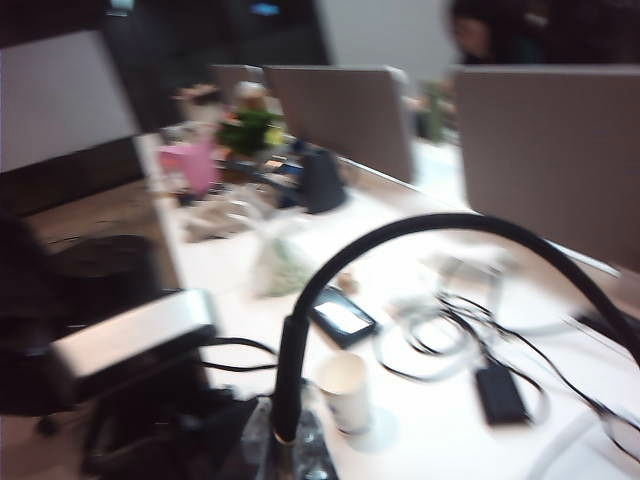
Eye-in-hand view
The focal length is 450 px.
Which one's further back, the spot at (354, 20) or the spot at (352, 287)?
The spot at (354, 20)
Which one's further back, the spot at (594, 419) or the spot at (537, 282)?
The spot at (537, 282)
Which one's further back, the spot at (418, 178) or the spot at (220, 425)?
The spot at (418, 178)
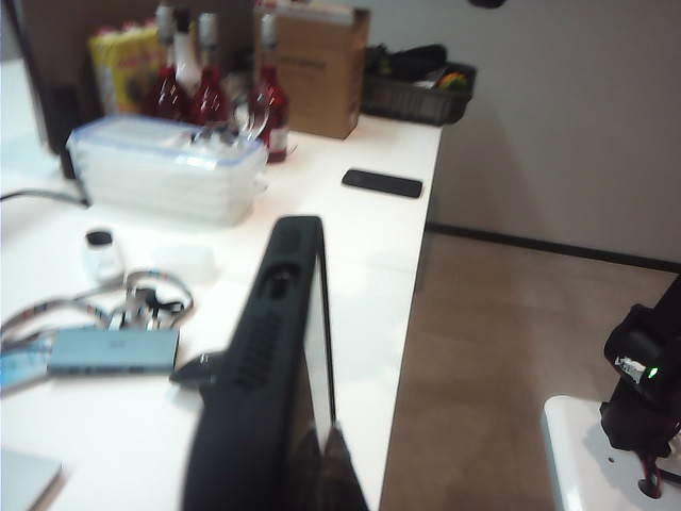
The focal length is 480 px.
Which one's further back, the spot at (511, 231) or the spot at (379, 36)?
The spot at (511, 231)
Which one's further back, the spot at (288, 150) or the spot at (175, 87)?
The spot at (288, 150)
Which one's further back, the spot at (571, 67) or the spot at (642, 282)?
The spot at (642, 282)
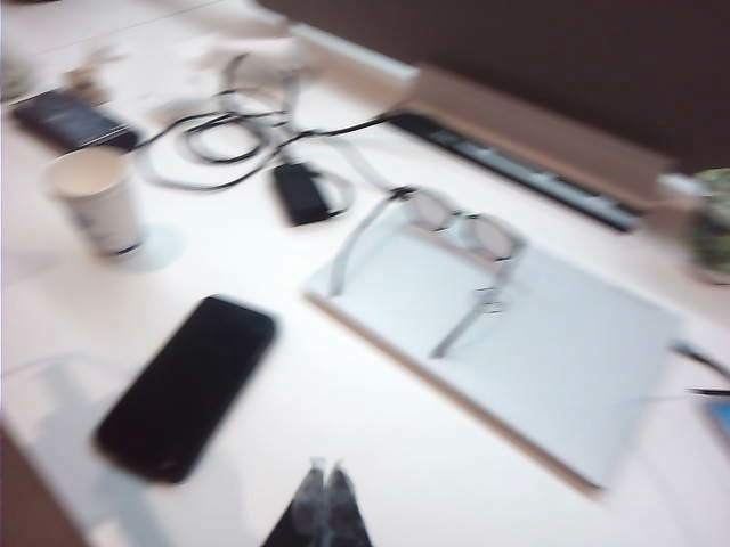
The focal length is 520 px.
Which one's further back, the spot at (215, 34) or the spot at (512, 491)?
The spot at (215, 34)
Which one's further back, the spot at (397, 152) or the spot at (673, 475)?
The spot at (397, 152)
